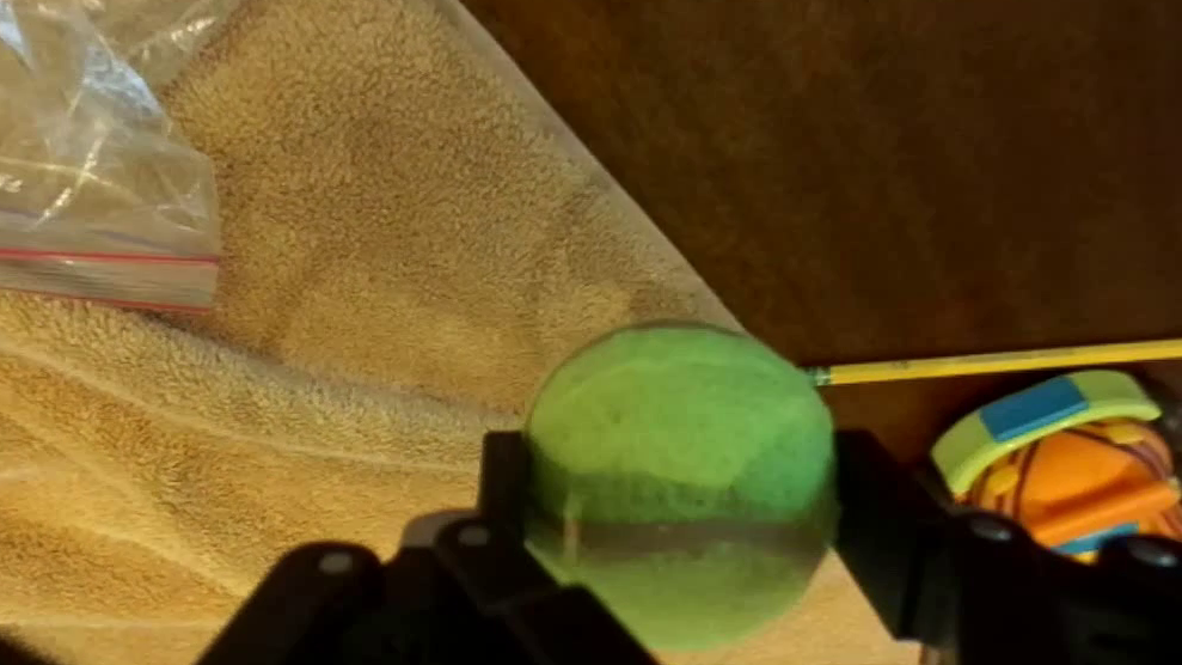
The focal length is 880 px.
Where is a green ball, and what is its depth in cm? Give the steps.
Position in the image: (683, 510)
Endpoints: (681, 324), (681, 648)
Span in pixels = 648 - 324 = 324 px
Physical span ~ 5.8 cm
Distance = focal length * physical span / span in pixels = 880 * 5.8 / 324 = 15.8 cm
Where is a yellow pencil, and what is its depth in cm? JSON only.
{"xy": [1176, 348], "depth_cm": 32.6}
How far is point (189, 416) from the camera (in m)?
0.284
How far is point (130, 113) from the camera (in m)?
0.222
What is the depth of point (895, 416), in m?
0.347
